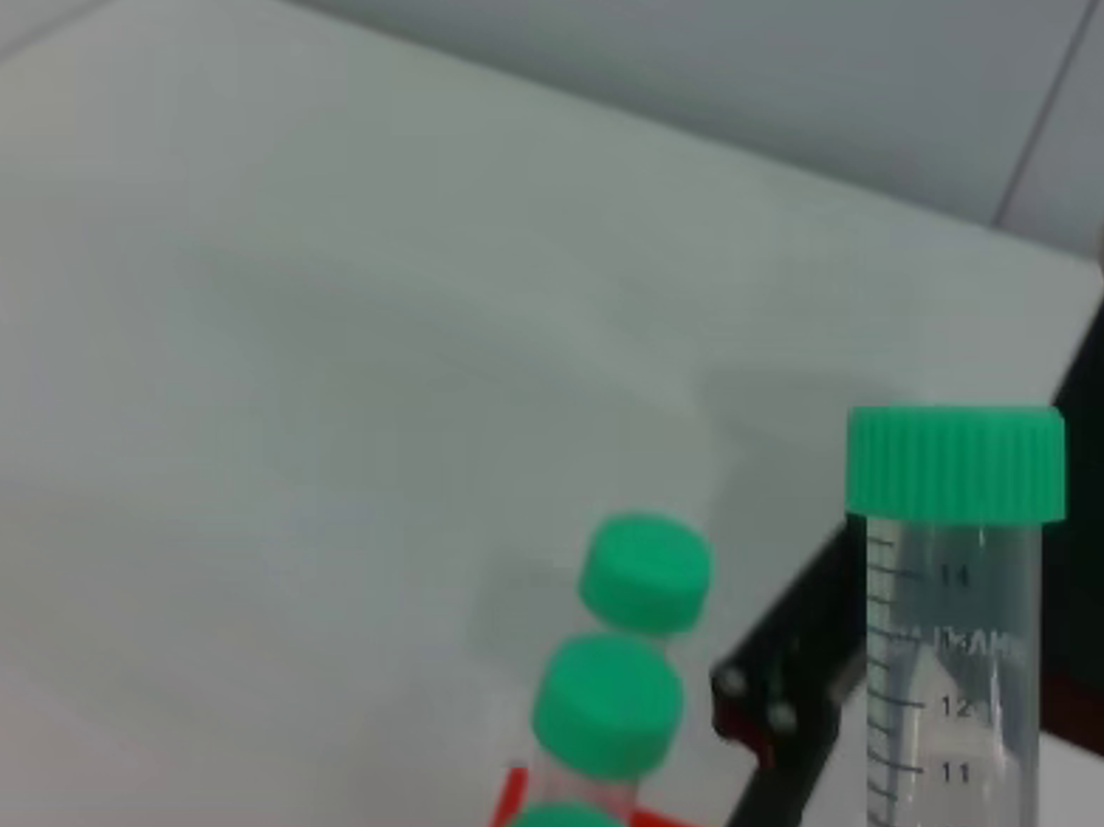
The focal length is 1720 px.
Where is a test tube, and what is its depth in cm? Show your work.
Location: (614, 698)
Edges: (536, 712), (672, 736)
Size in pixels = √((672 - 536)² + (736 - 712)²) = 138 px
True size ≈ 2.0 cm
Distance from the camera = focal length · true size / size in pixels = 1720 · 2.0 / 138 = 24.9 cm
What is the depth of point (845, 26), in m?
0.75
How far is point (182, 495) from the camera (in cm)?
44.8
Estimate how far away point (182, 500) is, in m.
0.45
